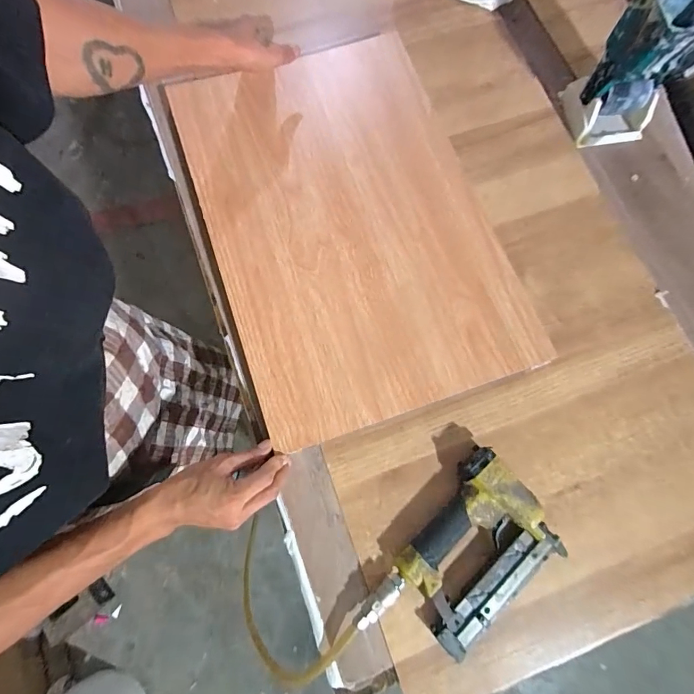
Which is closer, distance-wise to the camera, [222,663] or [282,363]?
[282,363]

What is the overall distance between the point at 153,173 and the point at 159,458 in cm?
154.6

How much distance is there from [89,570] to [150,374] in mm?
226

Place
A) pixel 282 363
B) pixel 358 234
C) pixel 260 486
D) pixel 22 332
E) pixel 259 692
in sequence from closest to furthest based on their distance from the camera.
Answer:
pixel 22 332, pixel 260 486, pixel 282 363, pixel 358 234, pixel 259 692

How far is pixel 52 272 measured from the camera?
0.295m

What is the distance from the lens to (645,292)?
22.55 inches

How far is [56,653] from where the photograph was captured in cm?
120.1

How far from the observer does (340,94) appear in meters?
0.622

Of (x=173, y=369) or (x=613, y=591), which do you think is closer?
(x=613, y=591)

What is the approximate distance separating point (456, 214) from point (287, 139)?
276 millimetres

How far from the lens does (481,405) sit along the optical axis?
531 millimetres

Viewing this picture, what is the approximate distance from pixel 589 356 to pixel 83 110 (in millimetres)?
2116

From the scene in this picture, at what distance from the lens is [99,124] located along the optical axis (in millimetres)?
1696

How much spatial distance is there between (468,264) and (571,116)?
32.6 cm

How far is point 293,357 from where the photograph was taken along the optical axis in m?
0.520

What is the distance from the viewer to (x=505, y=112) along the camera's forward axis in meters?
0.649

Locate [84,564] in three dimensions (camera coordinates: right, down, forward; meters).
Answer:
(-0.245, 0.203, 0.378)

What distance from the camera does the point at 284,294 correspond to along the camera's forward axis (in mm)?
546

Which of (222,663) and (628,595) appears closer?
(628,595)

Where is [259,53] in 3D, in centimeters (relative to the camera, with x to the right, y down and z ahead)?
(-11.0, -37.1, 51.2)

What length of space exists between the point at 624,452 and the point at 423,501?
0.269 meters

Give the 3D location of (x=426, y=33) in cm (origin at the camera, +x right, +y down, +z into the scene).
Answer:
(13.5, -53.5, 69.1)

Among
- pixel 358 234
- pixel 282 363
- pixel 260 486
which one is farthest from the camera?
pixel 358 234
